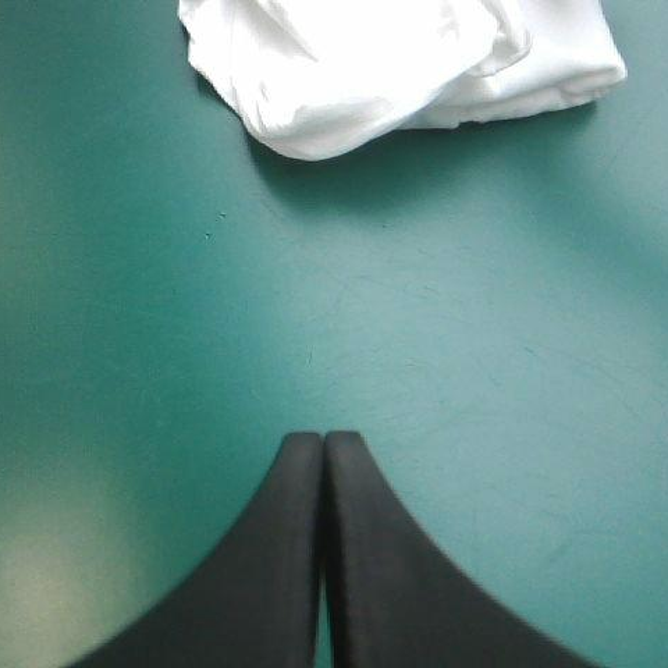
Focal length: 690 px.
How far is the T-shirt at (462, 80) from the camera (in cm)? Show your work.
Physical size ≈ 22.9 cm
Edges: (208, 80), (622, 80)
Apparent size = 622 - 208 = 414 px
Distance = focal length × physical size / apparent size = 690 × 22.9 / 414 = 38.2 cm
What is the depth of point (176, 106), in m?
0.392
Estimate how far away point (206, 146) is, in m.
0.386
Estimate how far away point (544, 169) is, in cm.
37.8
